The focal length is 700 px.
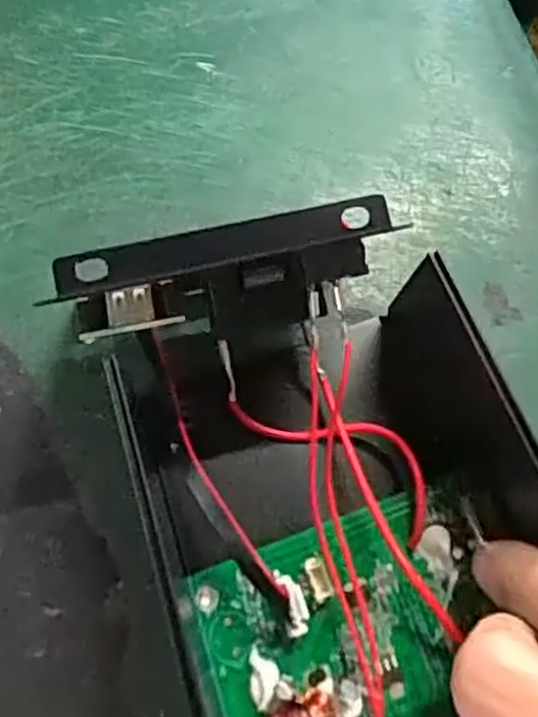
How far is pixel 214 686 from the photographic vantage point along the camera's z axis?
226 millimetres

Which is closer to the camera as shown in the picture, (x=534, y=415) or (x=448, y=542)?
(x=448, y=542)

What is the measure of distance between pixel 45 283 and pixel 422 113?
16.7 centimetres

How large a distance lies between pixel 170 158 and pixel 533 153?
0.148 m

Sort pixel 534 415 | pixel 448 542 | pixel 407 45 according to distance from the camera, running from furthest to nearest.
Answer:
pixel 407 45 > pixel 534 415 > pixel 448 542

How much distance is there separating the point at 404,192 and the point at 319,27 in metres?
0.087

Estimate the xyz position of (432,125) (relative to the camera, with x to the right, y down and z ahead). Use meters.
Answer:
(0.069, -0.099, 0.281)

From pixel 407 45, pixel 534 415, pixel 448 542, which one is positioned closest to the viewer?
pixel 448 542

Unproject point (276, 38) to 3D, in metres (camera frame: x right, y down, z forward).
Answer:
(0.004, -0.142, 0.286)

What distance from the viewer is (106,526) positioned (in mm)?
243

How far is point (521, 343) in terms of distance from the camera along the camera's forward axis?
0.263m

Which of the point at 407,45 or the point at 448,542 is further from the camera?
the point at 407,45

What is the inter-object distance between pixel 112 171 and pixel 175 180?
2.5cm

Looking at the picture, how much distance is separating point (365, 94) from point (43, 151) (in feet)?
0.449

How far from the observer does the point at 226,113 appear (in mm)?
277

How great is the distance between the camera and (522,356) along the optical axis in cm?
26.2

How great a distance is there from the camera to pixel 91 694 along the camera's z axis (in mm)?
232

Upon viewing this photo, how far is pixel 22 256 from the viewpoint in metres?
0.257

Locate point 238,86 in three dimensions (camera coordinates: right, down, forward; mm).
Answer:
(-13, -117, 280)

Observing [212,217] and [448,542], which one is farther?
[212,217]

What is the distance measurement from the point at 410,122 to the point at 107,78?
0.428 ft

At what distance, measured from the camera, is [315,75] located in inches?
11.13

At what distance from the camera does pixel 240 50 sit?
28.3 cm
